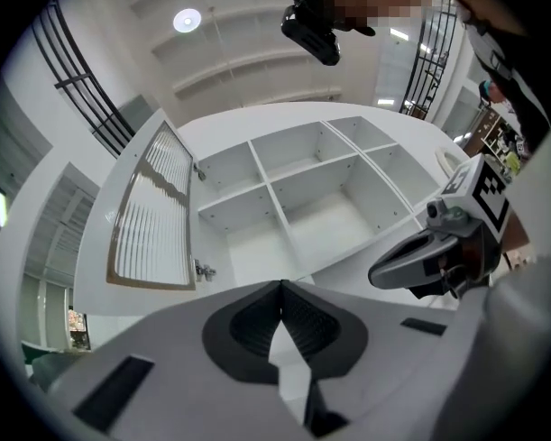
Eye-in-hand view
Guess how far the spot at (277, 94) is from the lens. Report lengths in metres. About 3.374 metres from the camera.
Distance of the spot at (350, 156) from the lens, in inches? 18.6 inches.
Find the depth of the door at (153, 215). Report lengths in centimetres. Estimated at 25.4 centimetres.
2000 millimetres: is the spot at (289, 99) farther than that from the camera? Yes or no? yes
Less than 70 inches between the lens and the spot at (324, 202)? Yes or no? yes
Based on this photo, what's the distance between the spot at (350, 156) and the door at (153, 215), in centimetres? Somewhere around 66.5 centimetres.
